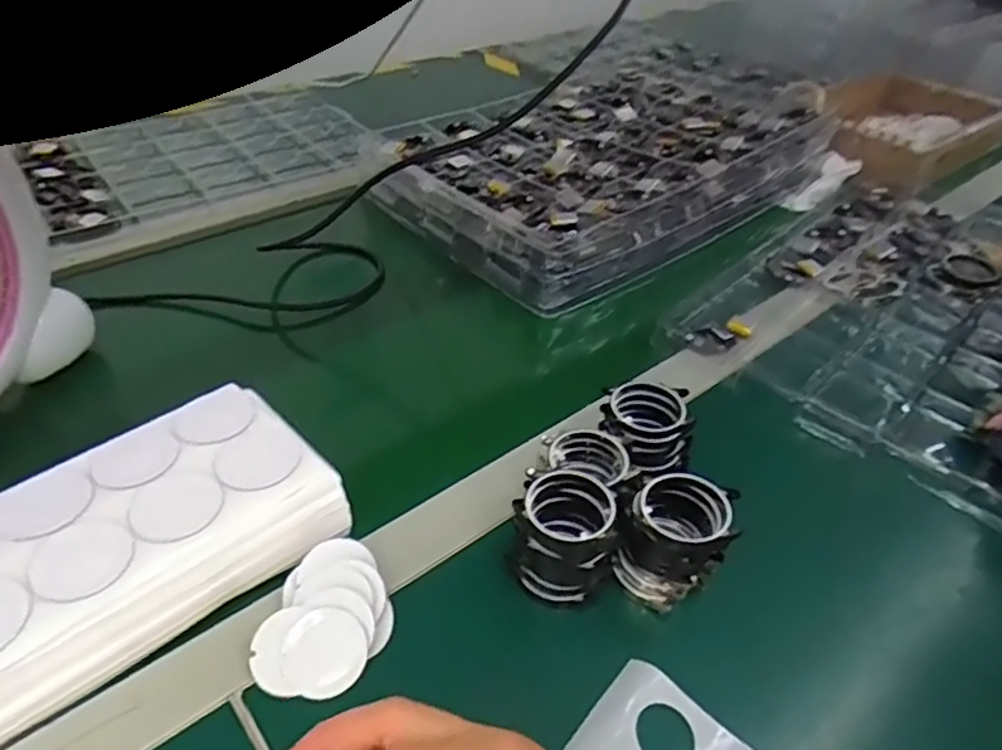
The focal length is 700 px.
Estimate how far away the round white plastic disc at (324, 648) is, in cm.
34.2
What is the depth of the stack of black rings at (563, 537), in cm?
37.0
